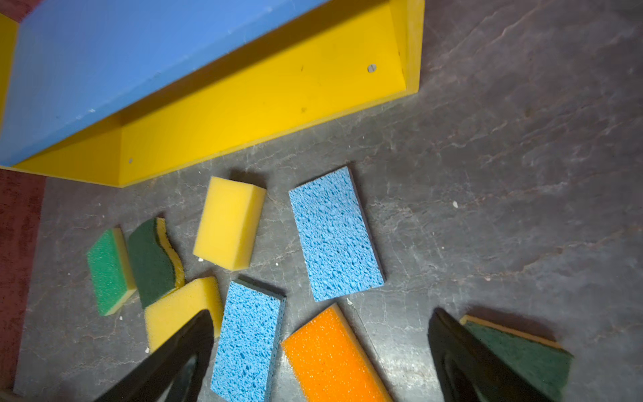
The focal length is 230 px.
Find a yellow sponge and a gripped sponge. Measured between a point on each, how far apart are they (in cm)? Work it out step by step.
Yellow sponge: at (224, 245), depth ~ 27.4 cm
Gripped sponge: at (108, 261), depth ~ 36.9 cm
Offset across the image ~ 23.4 cm
Depth offset = 36.9 - 27.4 = 9.5 cm
Total distance = sqrt(offset across the image**2 + depth offset**2) = sqrt(23.4**2 + 9.5**2) = 25.3 cm
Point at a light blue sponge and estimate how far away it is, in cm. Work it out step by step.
Location: (340, 257)
Edge pixels: (300, 242), (366, 225)
Apparent size = sqrt((366 - 300)**2 + (242 - 225)**2) = 68 px
Actual size ~ 7.5 cm
Distance = focal length * actual size / apparent size = 230 * 7.5 / 68 = 25.4 cm
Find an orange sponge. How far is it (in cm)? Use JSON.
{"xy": [333, 370], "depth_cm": 21.6}
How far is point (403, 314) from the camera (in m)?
0.22
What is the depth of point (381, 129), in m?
0.25
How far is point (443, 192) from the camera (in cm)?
22.0
